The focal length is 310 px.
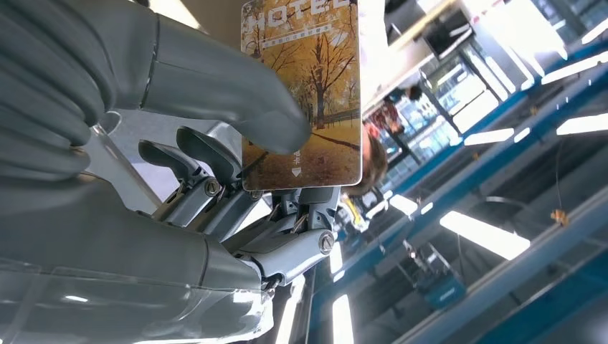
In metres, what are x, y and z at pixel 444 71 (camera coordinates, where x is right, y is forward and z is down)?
(2.319, 5.039, -1.719)

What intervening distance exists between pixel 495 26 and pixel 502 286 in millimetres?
4411

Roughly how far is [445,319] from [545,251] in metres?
0.837

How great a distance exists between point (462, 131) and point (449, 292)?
387.6cm

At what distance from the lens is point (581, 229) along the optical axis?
6.799ft

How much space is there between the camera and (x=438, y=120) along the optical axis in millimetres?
5148

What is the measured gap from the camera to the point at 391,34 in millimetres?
2563

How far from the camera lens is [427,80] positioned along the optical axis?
5.084 metres

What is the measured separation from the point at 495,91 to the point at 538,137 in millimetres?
1320

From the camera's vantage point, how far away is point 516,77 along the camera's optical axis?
194.43 inches

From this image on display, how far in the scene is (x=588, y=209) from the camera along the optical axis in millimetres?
2072

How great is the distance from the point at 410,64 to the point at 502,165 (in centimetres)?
213.7

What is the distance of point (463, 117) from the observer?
510.9cm

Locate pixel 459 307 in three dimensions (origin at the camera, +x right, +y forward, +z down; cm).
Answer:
(110.8, 217.0, 93.0)

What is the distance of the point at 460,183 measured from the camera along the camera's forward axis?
398.4cm

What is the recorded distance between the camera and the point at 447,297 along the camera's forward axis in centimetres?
202.2

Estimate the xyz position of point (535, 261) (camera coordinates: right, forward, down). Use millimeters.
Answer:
(1614, 2129, 600)
